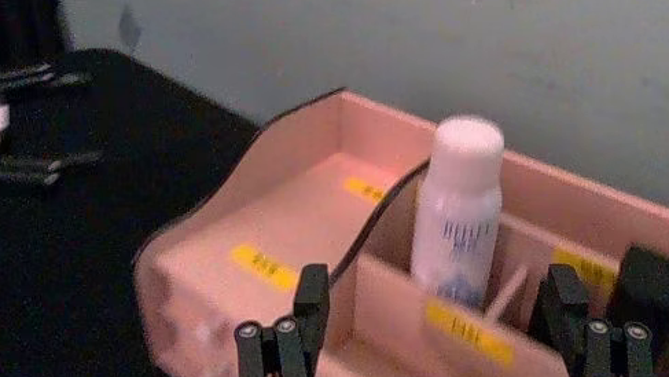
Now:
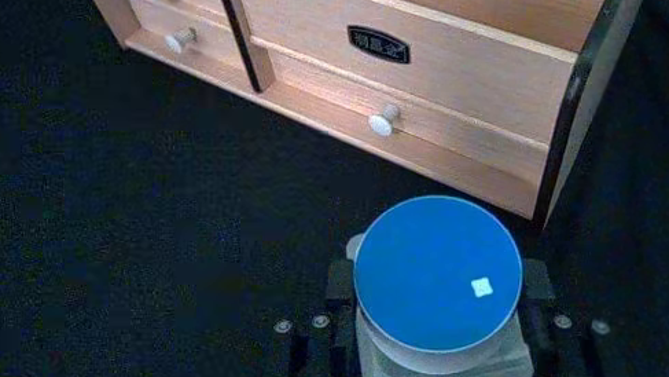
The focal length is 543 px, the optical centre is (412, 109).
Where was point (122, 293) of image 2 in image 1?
out of view
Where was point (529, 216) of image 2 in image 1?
out of view
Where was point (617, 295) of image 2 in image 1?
out of view
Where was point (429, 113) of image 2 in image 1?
out of view
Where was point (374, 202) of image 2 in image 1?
out of view
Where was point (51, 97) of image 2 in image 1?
out of view
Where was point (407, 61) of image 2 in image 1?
out of view
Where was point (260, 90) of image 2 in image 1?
out of view
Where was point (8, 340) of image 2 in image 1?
out of view
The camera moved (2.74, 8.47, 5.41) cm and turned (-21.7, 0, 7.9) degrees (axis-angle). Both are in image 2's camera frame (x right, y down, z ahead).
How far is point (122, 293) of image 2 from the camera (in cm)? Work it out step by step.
In image 1: out of view, so can't triangulate
Estimated depth ~ 22.9 cm
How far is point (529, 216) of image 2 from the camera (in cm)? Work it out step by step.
In image 1: out of view, so can't triangulate
Estimated depth ~ 23.9 cm
